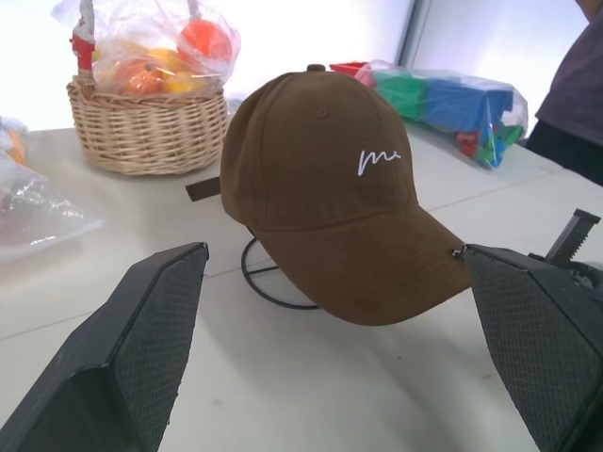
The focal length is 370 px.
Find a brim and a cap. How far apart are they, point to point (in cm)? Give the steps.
Brim: pixel (382, 268), depth ≈ 23.9 cm
Cap: pixel (317, 169), depth ≈ 25.4 cm
Gap across the image ≈ 7.8 cm
Depth gap = 25.4 − 23.9 = 1.5 cm
Straight-line distance = √(gap across the image² + depth gap²) = √(7.8² + 1.5²) = 7.9 cm
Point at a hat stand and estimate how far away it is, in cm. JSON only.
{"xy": [248, 273], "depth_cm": 36.3}
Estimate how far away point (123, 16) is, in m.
0.414
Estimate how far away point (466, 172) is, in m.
0.624
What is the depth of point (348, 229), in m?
0.255
